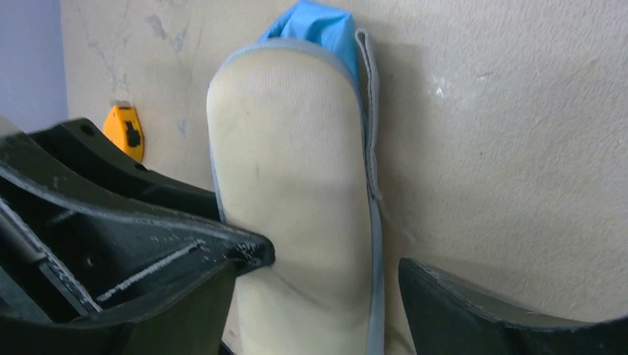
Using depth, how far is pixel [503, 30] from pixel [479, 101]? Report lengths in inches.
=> 1.1 in
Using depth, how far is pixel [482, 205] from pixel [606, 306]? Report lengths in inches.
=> 2.1 in
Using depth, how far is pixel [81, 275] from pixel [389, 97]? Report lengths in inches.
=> 6.4 in
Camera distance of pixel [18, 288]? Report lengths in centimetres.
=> 12.9 cm
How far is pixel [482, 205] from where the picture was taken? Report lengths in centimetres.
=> 13.7 cm
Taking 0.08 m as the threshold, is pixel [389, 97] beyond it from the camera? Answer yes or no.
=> yes
